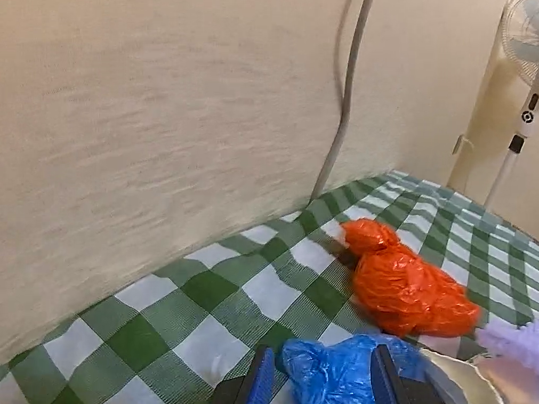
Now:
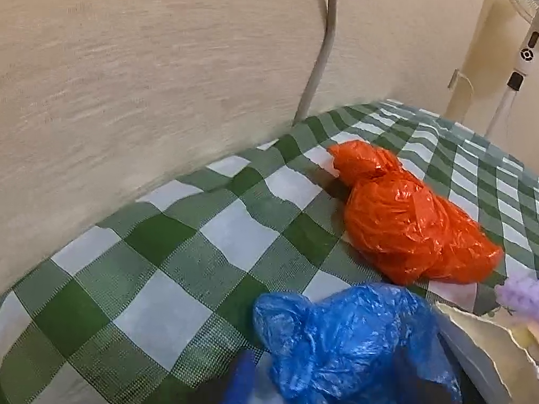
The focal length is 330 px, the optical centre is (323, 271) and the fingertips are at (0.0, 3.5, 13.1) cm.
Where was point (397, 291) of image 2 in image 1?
[391, 339]
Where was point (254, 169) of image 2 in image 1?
[281, 239]
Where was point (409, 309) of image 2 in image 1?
[401, 352]
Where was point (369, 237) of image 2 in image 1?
[372, 298]
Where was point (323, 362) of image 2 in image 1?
[334, 387]
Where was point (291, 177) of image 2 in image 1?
[311, 247]
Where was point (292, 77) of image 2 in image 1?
[312, 157]
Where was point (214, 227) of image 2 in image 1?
[252, 286]
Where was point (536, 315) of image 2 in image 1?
[508, 353]
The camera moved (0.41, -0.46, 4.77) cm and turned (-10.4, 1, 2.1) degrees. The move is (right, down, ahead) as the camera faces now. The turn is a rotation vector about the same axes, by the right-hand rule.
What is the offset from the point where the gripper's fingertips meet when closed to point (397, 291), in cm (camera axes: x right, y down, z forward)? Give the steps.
Match in image 1: (391, 339)
Lens distortion: too large to triangulate
Estimated depth ~ 14.3 cm
Right of the camera = (x - centre x) * depth / focal length = (397 - 323) * 14.3 / 330 = 3.2 cm
Down from the camera = (y - centre y) * depth / focal length = (291 - 271) * 14.3 / 330 = 0.9 cm
Offset = (right, down, depth) - fingertips = (3.2, 0.9, 14.3) - (0.0, 3.5, 13.1) = (3.2, -2.6, 1.2) cm
Is that point where the fingertips would close? no
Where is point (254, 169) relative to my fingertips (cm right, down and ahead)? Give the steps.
Match in image 1: (281, 239)
Lens distortion: too large to triangulate
Estimated depth ~ 18.8 cm
Right of the camera ~ -4.2 cm
Down from the camera ~ -6.1 cm
Offset = (right, down, depth) - fingertips = (-4.2, -6.1, 18.8) - (0.0, 3.5, 13.1) = (-4.2, -9.6, 5.7) cm
Is that point where the fingertips would close? no
